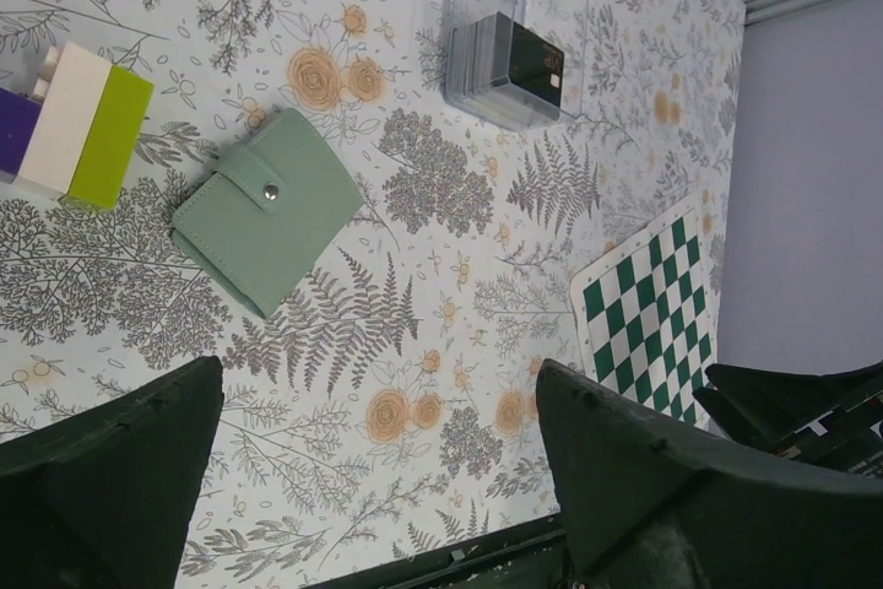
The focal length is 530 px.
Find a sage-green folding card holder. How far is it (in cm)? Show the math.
Position in the image: (258, 223)
Opposite edges: (217, 163), (322, 250)
Span in pixels = √((322 − 217)² + (250 − 163)²) = 136 px
Real span ≈ 8.0 cm
Distance from the camera = focal length × real span ÷ span in pixels = 530 × 8.0 ÷ 136 = 31.2 cm
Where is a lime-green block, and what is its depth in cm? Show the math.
Position in the image: (109, 146)
Opposite edges: (90, 203), (134, 75)
Span in pixels = √((134 − 90)² + (203 − 75)²) = 135 px
Real span ≈ 6.3 cm
Distance from the camera = focal length × real span ÷ span in pixels = 530 × 6.3 ÷ 135 = 24.7 cm
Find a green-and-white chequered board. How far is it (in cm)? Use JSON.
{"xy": [640, 291], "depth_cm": 62.7}
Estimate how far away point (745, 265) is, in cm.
79.5
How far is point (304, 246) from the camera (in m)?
0.32
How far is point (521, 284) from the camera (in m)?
0.48
